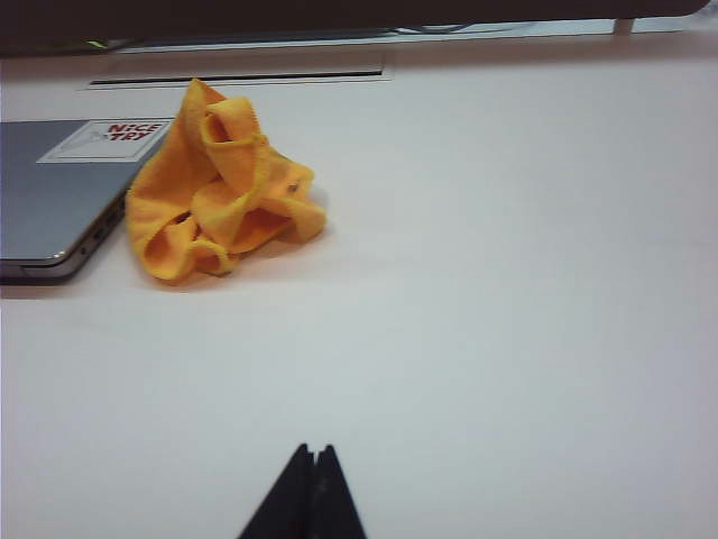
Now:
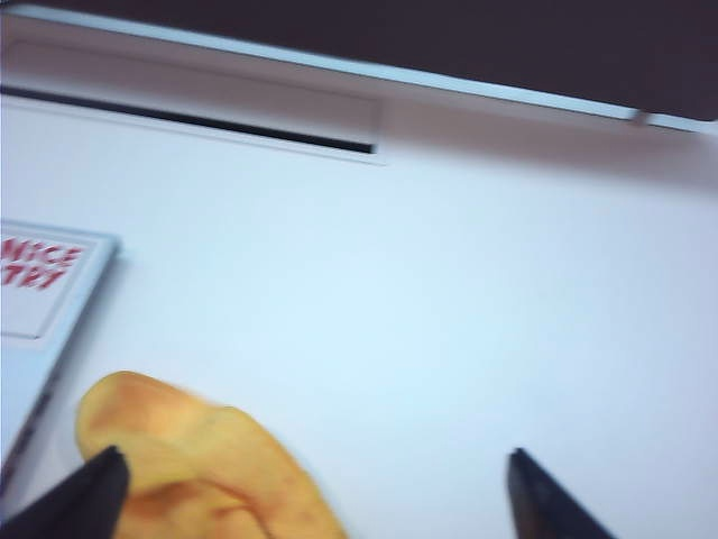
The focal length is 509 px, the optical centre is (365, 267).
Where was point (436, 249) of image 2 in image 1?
[431, 111]
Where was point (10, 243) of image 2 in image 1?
[115, 126]
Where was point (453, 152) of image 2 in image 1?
[449, 66]
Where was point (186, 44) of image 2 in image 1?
[240, 47]
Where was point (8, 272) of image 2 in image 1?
[114, 136]
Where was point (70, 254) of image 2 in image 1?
[153, 126]
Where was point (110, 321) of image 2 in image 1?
hidden
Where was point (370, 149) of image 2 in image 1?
[381, 73]
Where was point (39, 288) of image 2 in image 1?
[134, 139]
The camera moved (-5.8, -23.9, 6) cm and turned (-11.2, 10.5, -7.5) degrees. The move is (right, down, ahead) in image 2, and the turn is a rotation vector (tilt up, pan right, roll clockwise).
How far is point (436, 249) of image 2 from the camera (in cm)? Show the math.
In image 1: (431, 111)
Lens distortion: small
Corrected for the turn = (431, 111) rotated by (11.2, -10.5, 7.5) degrees = (367, 1)
Shift in y = 1 - 249 = -248 px
Pixels from centre = 1 - 267 = -266 px
Depth = (focal length × move down - pixels from centre × move ahead) / shift = (509 × (-23.9) - (-266) × 6) / (-248) = (-12165.1 - (-1596)) / (-248) = -10569.1 / (-248) = 42.6 cm
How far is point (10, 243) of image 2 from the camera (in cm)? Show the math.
In image 1: (115, 126)
Lens distortion: small
Corrected for the turn = (115, 126) rotated by (11.2, -10.5, 7.5) degrees = (-11, -61)
Shift in y = -61 - 243 = -304 px
Pixels from centre = -61 - 267 = -328 px
Depth = (focal length × move down - pixels from centre × move ahead) / shift = (509 × (-23.9) - (-328) × 6) / (-304) = (-12165.1 - (-1968)) / (-304) = -10197.1 / (-304) = 33.5 cm
